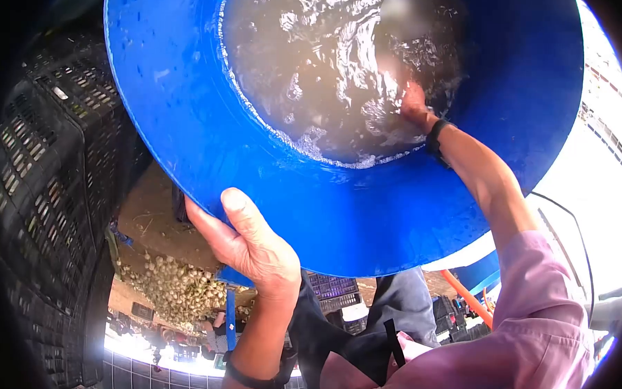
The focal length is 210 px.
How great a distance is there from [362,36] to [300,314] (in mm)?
696

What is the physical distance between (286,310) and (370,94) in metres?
0.387

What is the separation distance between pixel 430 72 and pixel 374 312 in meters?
0.574

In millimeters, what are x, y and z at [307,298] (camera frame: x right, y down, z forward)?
(-14, 336, 635)

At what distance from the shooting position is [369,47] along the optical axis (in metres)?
0.319

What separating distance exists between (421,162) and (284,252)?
1.410ft

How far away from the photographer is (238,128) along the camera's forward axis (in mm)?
310

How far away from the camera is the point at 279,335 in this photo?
0.666 ft

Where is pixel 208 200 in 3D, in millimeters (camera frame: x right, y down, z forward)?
(-90, 6, 173)

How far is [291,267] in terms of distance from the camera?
0.186 metres

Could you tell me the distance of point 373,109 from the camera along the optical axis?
0.394m

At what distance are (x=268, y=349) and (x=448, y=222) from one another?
1.223 feet

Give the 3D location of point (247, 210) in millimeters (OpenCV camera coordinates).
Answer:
(-49, 12, 159)

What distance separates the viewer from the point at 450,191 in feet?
1.305

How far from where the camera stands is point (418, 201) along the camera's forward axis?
411mm

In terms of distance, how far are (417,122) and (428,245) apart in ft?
0.803

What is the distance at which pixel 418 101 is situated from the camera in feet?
1.264

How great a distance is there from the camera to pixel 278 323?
0.196m
